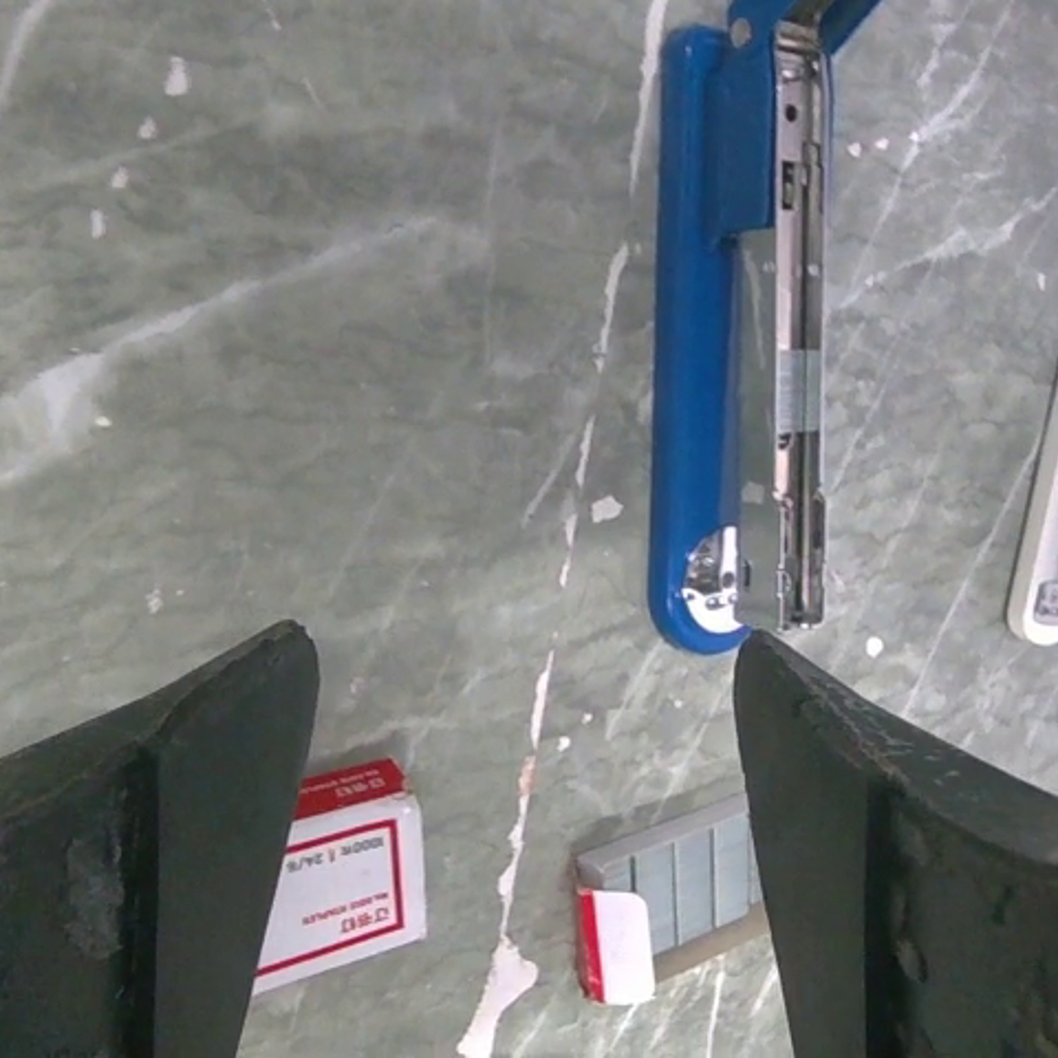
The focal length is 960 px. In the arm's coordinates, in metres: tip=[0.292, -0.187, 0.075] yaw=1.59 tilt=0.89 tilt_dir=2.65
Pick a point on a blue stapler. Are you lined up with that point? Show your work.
Blue stapler: pixel (739, 523)
Spot straight below the gripper: (365, 574)
Error right in the picture ≈ 0.086 m
Error up in the picture ≈ 0.008 m
Picture right, in the arm's axes = (cos(yaw), sin(yaw)) = (cos(1.59), sin(1.59)) = (-0.019, 1.000)
Picture up, in the arm's axes = (-sin(yaw), cos(yaw)) = (-1.000, -0.019)
Move = error right × picture right + error up × picture up = 0.086 × (-0.019, 1.000) + 0.008 × (-1.000, -0.019) = (-0.010, 0.086) m
Goal = tip + move = (0.292, -0.187) + (-0.010, 0.086) = (0.282, -0.101) m
Length of the move = √((-0.010)² + 0.086²) = 0.087 m
Lined up (within 0.02 m)? 0.087 ≥ 0.02, so no
